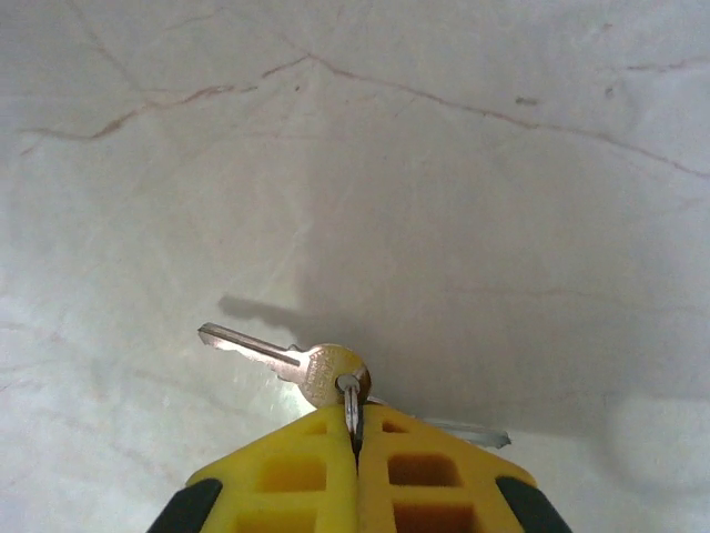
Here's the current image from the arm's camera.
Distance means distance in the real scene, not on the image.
The straight-line distance between pixel (253, 201) and pixel (391, 122) is three centimetres.
The actual distance between pixel (74, 121) and pixel (584, 161) is close to eleven centimetres.
The direct distance between pixel (290, 181) and pixel (275, 405) works out to five centimetres.
